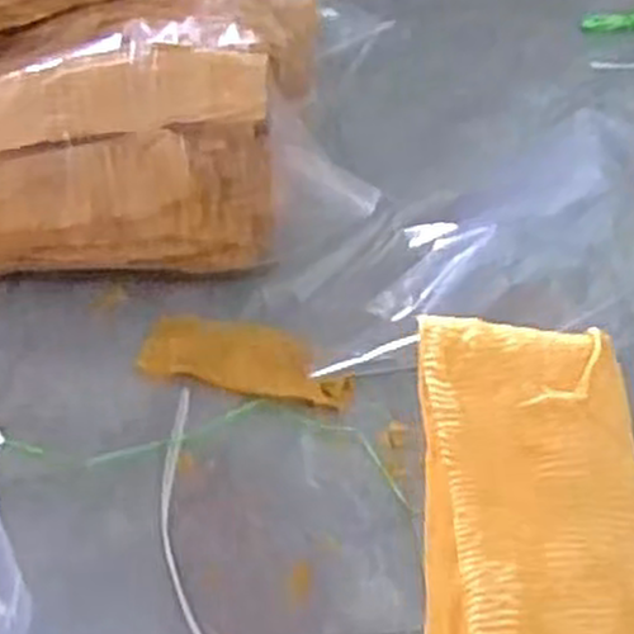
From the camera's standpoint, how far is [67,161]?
2.827 ft

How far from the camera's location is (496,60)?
51.47 inches

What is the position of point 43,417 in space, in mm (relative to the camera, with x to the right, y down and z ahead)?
(-255, 94, 925)

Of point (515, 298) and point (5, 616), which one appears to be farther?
point (515, 298)

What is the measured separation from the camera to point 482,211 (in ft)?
3.222

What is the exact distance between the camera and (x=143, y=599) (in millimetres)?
825

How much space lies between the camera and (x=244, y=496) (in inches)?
33.44

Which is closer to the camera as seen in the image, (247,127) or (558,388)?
(558,388)

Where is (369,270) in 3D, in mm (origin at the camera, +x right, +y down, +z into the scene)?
(49, -44, 945)

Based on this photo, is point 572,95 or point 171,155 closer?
point 171,155

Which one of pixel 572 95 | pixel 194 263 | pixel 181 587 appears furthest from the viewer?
pixel 572 95

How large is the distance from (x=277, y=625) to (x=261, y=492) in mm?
109

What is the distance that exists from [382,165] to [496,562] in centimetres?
77.2

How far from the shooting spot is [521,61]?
1301 millimetres

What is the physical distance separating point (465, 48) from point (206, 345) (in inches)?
24.60

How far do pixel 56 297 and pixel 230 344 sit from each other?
0.603 feet

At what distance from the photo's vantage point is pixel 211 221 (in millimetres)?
890

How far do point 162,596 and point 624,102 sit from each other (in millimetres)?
744

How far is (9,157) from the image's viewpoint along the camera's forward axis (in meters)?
0.868

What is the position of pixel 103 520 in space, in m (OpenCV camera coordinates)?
(-0.185, 0.175, 0.867)

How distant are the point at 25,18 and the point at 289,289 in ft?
1.282

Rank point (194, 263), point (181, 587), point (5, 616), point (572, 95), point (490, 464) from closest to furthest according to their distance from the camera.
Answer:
point (490, 464), point (5, 616), point (181, 587), point (194, 263), point (572, 95)

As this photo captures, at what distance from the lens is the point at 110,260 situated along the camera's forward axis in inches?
34.92
